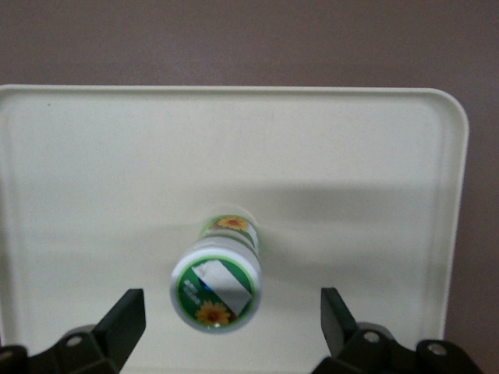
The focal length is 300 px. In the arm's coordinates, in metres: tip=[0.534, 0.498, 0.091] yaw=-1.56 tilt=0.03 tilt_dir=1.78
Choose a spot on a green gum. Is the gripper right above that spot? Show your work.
Green gum: at (217, 290)
Where the gripper would land: (234, 290)
Gap right in the image ~ -0.007 m
Gap up in the image ~ 0.005 m
Image right, in the arm's axes = (cos(yaw), sin(yaw)) = (cos(-1.56), sin(-1.56)) = (0.011, -1.000)
Image up, in the arm's axes = (-sin(yaw), cos(yaw)) = (1.000, 0.011)
Move = gap right * image right + gap up * image up = -0.007 * (0.011, -1.000) + 0.005 * (1.000, 0.011) = (0.005, 0.007) m
New position = tip + move = (0.534, 0.498) + (0.005, 0.007) = (0.539, 0.505) m
Length of the move = sqrt(0.005**2 + 0.007**2) = 0.009 m
Lined up (within 0.02 m)? 0.009 < 0.02, so yes
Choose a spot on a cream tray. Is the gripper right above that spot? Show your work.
Cream tray: at (351, 156)
Where the gripper would land: (234, 290)
Gap right in the image ~ 0.089 m
Gap up in the image ~ 0.064 m
Image right, in the arm's axes = (cos(yaw), sin(yaw)) = (cos(-1.56), sin(-1.56)) = (0.011, -1.000)
Image up, in the arm's axes = (-sin(yaw), cos(yaw)) = (1.000, 0.011)
Move = gap right * image right + gap up * image up = 0.089 * (0.011, -1.000) + 0.064 * (1.000, 0.011) = (0.065, -0.088) m
New position = tip + move = (0.534, 0.498) + (0.065, -0.088) = (0.599, 0.410) m
Length of the move = sqrt(0.065**2 + (-0.088)**2) = 0.109 m
Lined up (within 0.02 m)? 0.109 >= 0.02, so no
